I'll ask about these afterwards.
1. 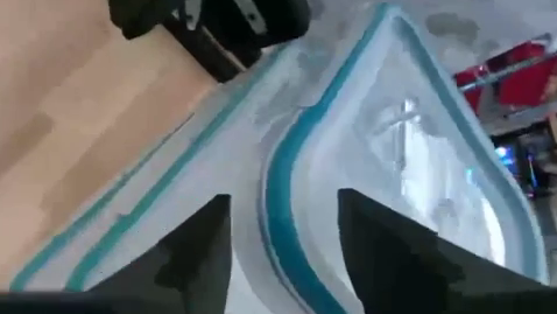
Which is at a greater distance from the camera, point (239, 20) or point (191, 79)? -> point (191, 79)
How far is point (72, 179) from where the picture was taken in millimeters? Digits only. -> 269
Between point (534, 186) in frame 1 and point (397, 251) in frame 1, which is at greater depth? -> point (534, 186) in frame 1
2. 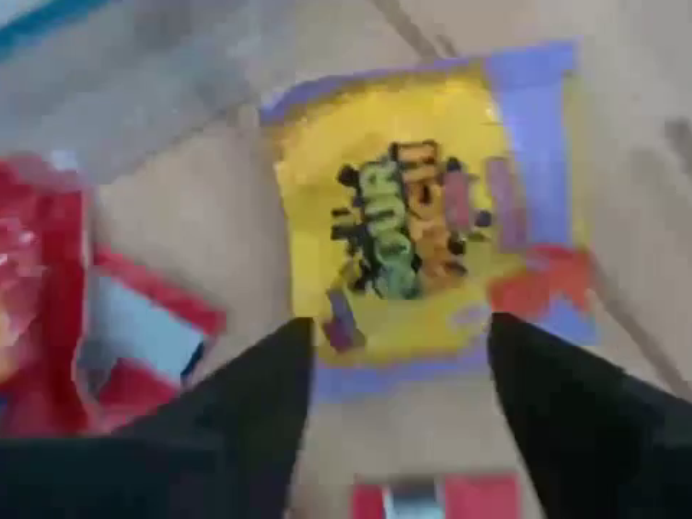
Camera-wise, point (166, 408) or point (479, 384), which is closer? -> point (166, 408)
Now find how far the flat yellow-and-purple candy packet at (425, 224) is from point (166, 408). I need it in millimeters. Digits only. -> 80
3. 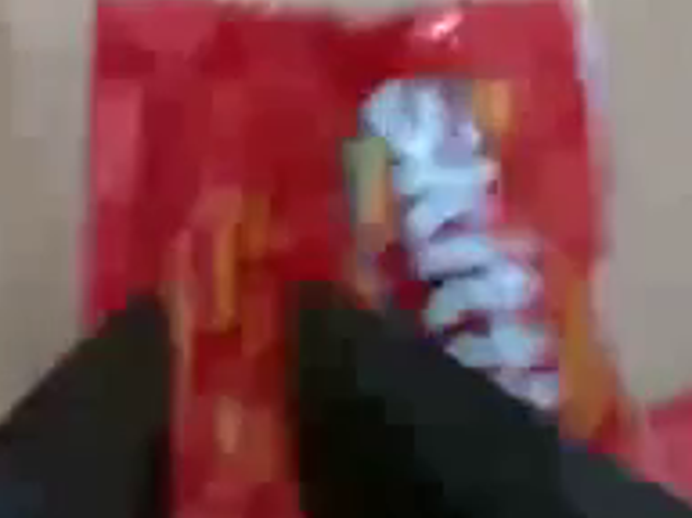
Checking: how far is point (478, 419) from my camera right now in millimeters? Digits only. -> 82
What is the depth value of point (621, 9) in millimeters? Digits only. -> 162
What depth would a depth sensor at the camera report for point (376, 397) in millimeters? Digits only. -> 84
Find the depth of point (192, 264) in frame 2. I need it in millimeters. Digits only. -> 127
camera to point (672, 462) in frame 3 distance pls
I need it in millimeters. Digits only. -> 150
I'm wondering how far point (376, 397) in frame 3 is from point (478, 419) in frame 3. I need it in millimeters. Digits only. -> 7
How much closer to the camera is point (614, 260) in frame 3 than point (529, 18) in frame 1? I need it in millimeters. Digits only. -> 647
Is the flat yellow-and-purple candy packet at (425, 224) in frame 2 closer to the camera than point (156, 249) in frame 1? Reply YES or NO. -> NO
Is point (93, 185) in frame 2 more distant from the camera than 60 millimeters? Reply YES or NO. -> YES
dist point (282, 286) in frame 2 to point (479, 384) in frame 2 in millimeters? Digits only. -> 62
